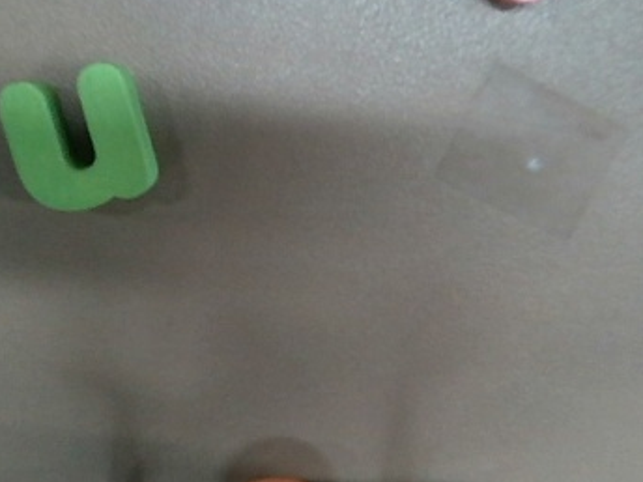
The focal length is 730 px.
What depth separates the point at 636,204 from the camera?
0.142m

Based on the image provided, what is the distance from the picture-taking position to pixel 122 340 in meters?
0.144

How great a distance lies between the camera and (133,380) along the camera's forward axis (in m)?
0.146

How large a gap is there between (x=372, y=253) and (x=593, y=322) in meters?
0.048

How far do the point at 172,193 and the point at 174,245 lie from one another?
10 millimetres

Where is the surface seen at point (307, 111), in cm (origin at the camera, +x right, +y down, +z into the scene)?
(-0.3, -2.4, 13.6)

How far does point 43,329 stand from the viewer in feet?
0.470

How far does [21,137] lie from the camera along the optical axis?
0.423 ft

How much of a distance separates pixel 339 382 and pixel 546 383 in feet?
0.142

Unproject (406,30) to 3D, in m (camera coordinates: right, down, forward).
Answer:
(0.015, -0.038, 0.133)

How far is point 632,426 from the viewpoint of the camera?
0.152m

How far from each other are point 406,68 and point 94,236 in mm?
67

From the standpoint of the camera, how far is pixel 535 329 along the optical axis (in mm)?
147

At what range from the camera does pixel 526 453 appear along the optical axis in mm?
153

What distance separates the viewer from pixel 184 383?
0.147 meters

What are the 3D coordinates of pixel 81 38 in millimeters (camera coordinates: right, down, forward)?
(-43, -37, 131)

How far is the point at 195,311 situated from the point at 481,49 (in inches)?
2.90

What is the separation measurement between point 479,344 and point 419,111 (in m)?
0.049
